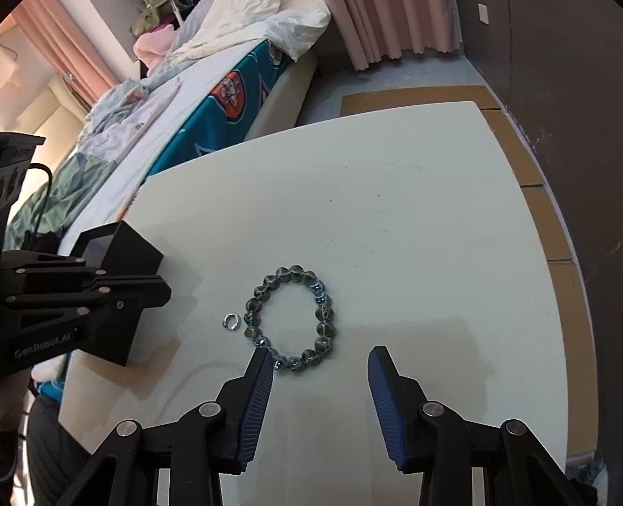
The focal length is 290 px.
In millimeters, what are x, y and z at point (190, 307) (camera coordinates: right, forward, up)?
(-94, 207, -40)

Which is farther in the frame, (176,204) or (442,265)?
(176,204)

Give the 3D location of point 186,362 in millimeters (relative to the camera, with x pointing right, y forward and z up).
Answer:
(-90, 180, -75)

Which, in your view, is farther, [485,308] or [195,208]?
[195,208]

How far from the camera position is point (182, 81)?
789 mm

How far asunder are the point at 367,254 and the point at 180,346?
0.149 m

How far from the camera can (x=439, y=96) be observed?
101.4 centimetres

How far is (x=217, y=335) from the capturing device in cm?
18.3

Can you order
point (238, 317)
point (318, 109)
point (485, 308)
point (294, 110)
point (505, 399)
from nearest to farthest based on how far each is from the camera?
point (505, 399)
point (485, 308)
point (238, 317)
point (294, 110)
point (318, 109)

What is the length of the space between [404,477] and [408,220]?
5.91 inches

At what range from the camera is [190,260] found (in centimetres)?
23.7

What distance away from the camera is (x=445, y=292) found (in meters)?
0.145

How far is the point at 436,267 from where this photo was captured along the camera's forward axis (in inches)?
6.08

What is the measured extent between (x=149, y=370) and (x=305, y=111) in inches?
51.70

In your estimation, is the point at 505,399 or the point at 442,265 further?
the point at 442,265

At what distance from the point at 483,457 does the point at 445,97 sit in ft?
4.273

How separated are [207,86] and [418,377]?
0.745 meters

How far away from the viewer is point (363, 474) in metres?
0.106

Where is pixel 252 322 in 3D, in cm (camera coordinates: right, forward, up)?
(-3.7, 17.5, -4.4)

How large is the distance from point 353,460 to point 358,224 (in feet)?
0.473

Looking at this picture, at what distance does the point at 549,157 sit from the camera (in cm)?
58.8

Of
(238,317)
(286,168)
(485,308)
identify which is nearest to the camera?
(485,308)

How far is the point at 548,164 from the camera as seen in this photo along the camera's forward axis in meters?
0.605
